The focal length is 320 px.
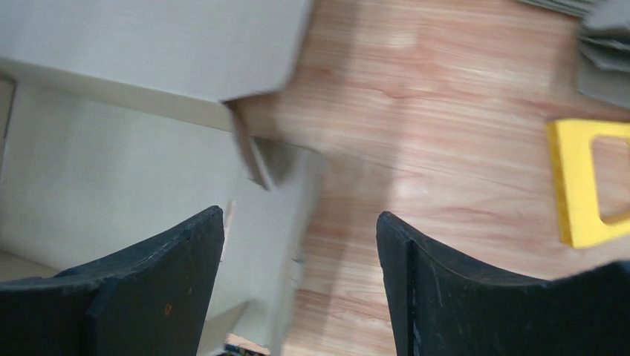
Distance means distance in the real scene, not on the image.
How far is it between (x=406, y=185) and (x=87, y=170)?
30.6cm

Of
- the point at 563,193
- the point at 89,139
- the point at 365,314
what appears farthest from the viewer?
the point at 89,139

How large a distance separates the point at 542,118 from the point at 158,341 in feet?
0.948

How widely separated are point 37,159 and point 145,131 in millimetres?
127

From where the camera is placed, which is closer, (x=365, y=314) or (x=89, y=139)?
(x=365, y=314)

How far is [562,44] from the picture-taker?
24.2 centimetres

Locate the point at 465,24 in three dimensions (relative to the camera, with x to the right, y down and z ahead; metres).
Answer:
(0.123, -0.121, 0.253)

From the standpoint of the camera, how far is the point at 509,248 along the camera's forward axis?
25.4cm

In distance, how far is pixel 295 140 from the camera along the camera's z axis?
27.9 cm

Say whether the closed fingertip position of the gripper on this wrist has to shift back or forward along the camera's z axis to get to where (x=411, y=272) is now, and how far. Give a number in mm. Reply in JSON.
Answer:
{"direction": "back", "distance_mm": 56}

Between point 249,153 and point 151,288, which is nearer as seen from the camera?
point 151,288

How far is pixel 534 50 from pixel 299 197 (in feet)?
0.727

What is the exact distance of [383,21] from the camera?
26.3 cm

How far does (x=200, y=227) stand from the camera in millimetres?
118

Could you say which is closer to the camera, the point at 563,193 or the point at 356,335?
the point at 563,193

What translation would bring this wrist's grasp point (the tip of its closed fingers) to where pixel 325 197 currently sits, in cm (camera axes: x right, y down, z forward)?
(1.8, 0.1, 12.8)

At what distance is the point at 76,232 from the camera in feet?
1.047

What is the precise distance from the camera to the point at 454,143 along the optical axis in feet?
0.847

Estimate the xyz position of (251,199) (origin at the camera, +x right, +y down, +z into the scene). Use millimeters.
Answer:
(-54, 21, 288)

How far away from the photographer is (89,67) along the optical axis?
24.8 centimetres

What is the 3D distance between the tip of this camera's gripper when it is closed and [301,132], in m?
0.140

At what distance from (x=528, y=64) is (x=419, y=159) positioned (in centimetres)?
11.0

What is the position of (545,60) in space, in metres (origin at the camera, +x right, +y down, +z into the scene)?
(0.182, -0.090, 0.245)

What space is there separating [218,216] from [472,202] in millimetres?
209

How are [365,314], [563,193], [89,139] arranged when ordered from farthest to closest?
[89,139] → [365,314] → [563,193]

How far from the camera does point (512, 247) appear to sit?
0.833ft

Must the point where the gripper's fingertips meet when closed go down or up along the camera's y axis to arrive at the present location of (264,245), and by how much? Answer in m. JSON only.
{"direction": "down", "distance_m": 0.045}
